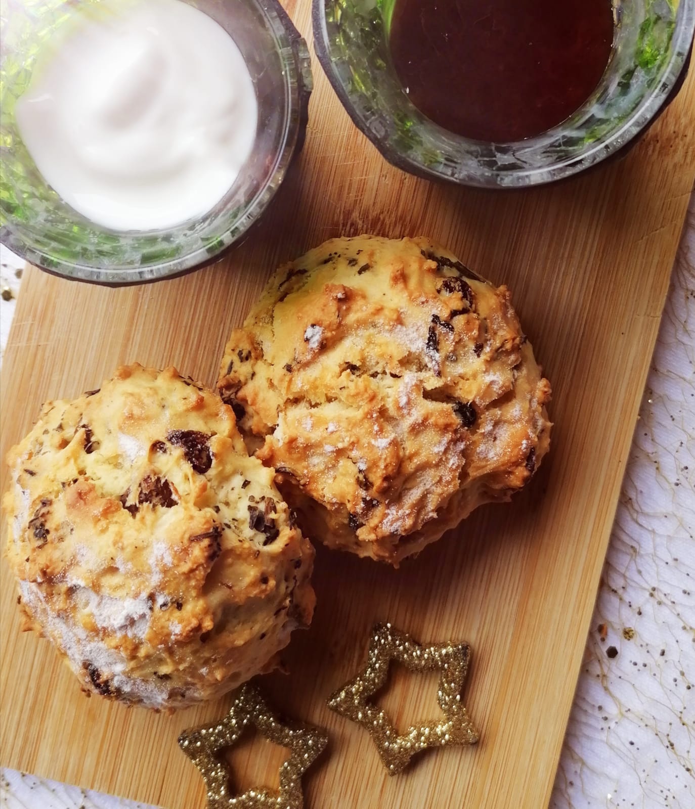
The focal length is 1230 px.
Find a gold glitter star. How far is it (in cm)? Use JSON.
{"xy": [414, 663], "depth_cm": 26.4}
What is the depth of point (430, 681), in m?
0.268
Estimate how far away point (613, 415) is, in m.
0.263
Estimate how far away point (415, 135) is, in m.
0.235
